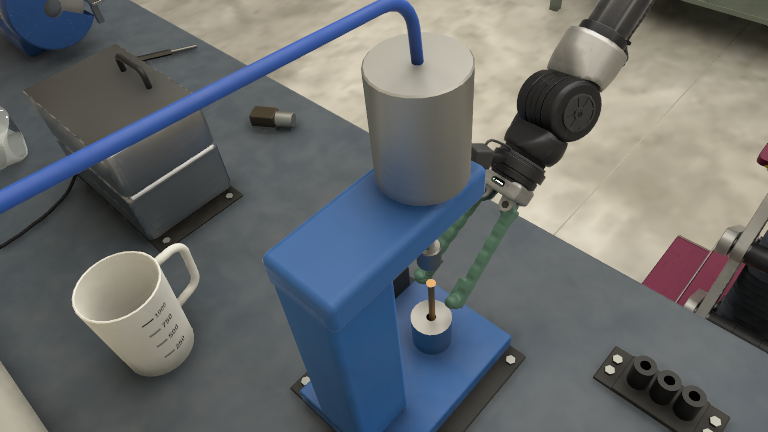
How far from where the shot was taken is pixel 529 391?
75.0 centimetres

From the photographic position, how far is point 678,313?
2.649ft

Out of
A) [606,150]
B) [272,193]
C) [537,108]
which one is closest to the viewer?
[537,108]

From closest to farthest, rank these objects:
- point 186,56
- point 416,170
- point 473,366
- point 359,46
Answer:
point 416,170
point 473,366
point 186,56
point 359,46

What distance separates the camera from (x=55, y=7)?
1.310 metres

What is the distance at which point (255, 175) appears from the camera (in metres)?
1.064

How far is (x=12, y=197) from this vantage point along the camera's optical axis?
0.268 m

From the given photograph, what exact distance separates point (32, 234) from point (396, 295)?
65.8cm

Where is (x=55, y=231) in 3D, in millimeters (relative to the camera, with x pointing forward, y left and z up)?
(1010, 569, -27)

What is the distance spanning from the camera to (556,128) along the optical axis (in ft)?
2.167

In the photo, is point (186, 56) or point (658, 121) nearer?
point (186, 56)

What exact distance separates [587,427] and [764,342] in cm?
71.2

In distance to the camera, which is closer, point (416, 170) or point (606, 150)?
point (416, 170)

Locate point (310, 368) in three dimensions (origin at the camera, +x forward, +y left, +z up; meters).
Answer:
(0.614, 0.077, -0.161)

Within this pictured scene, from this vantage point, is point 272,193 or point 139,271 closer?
point 139,271

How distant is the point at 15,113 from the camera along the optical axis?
125.6 centimetres

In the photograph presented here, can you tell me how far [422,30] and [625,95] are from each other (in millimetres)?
1048

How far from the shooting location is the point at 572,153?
89.38 inches

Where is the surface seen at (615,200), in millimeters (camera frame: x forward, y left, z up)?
(2091, -831, 56)

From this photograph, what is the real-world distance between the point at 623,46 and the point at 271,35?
2.635 metres

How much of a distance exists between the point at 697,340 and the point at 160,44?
127.8cm

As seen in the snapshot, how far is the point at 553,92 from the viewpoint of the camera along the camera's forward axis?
655 millimetres

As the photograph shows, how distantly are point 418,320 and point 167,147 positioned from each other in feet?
1.541
